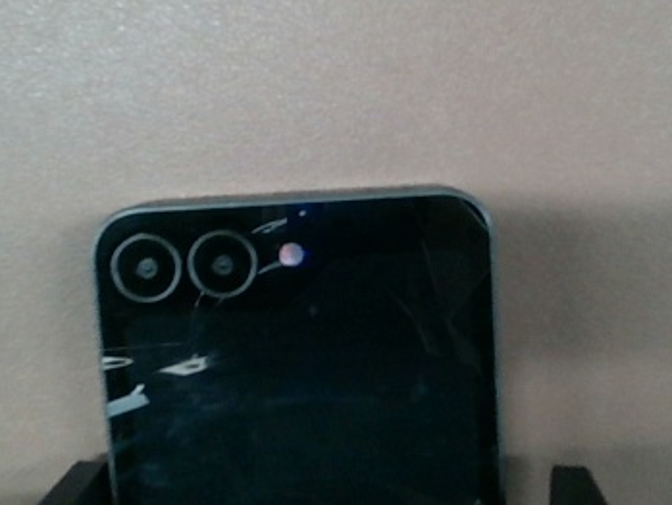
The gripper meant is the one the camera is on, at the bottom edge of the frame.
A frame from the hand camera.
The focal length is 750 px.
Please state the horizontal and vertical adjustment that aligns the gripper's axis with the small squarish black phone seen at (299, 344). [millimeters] 6 millimeters left; 39 millimeters up
